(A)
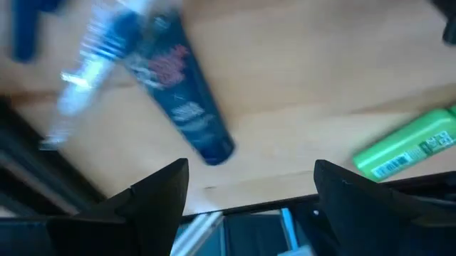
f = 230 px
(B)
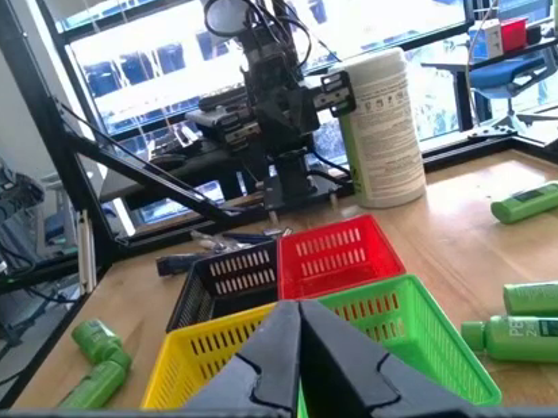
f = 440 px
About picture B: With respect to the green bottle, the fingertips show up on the left side of the frame.
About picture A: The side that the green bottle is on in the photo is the right.
